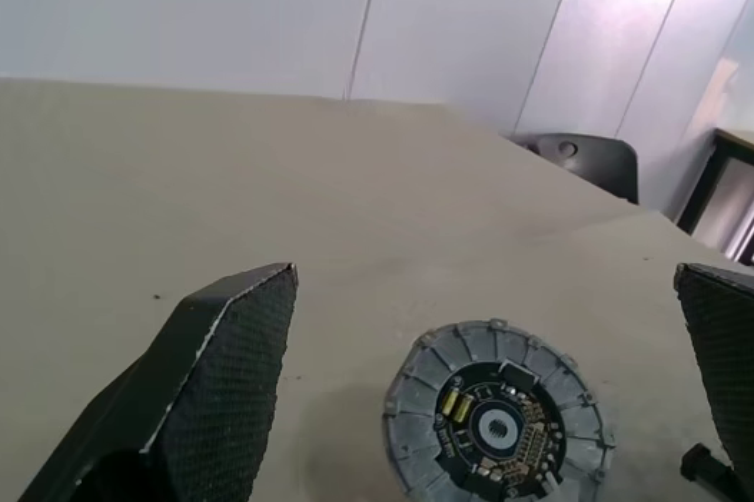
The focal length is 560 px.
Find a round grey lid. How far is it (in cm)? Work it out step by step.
Pixel: (495, 425)
Opposite edges: (400, 483), (590, 393)
Span in the image = sqrt((590 - 400)^2 + (483 - 393)^2) = 210 px
Real span ≈ 7.1 cm
Distance = focal length * real span / span in the image = 560 * 7.1 / 210 = 18.9 cm
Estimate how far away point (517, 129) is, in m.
0.947
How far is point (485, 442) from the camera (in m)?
0.181
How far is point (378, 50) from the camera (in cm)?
72.1
